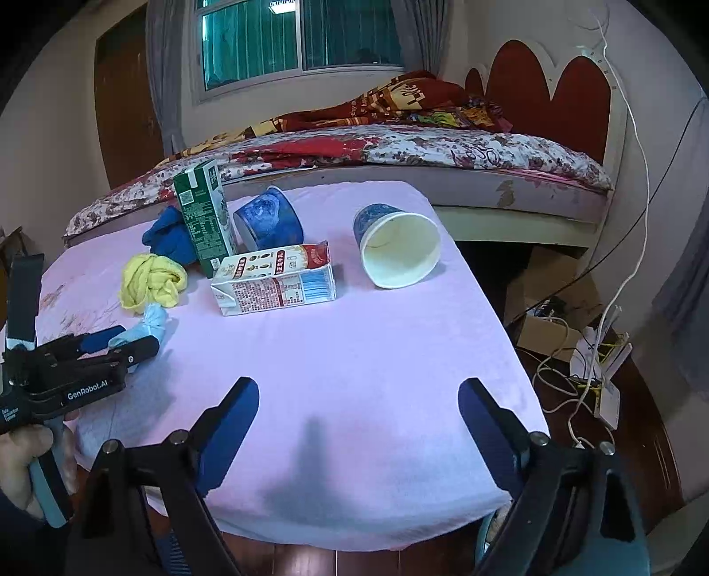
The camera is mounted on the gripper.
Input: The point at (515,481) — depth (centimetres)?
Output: 5.8 centimetres.
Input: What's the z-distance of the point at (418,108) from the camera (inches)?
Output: 41.9 inches.
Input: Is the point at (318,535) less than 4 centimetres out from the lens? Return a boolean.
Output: False
